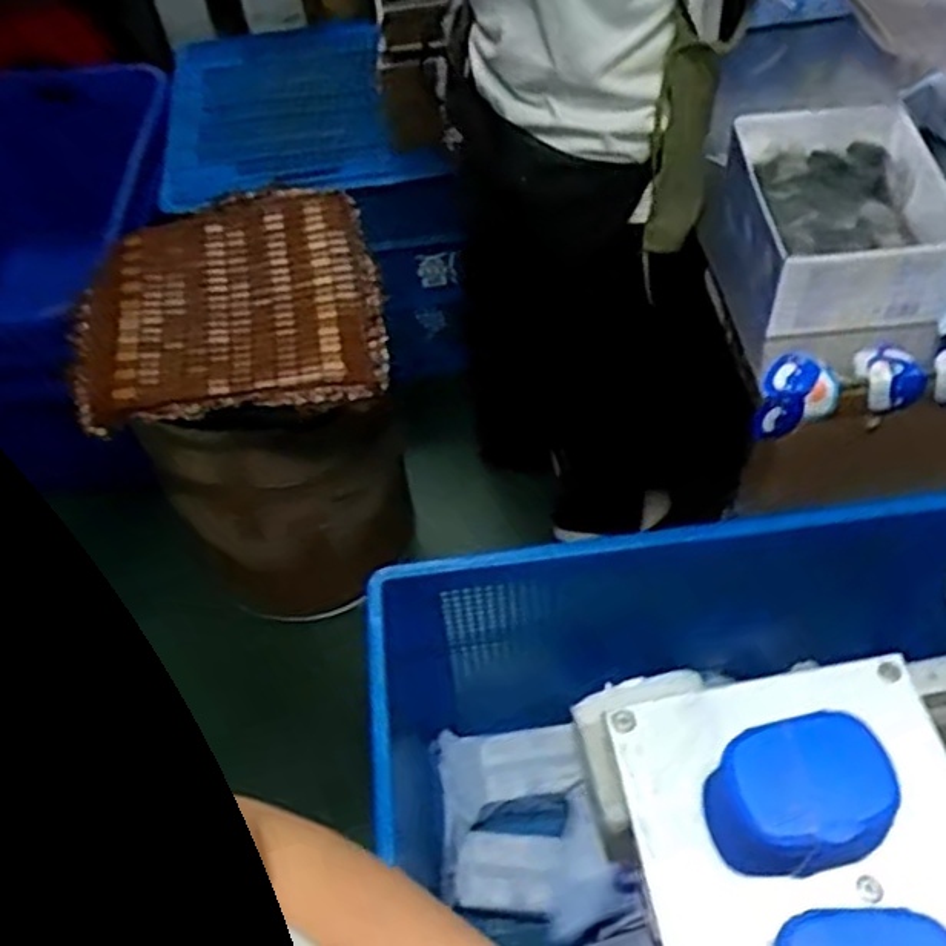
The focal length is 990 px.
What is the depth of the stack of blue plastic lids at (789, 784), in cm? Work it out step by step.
Edge pixels: (702, 794), (901, 795)
Physical size: about 10.4 cm
Size in pixels = sqrt((901 - 702)^2 + (795 - 794)^2) = 199 px
Distance from the camera = focal length * physical size / size in pixels = 990 * 10.4 / 199 = 51.7 cm
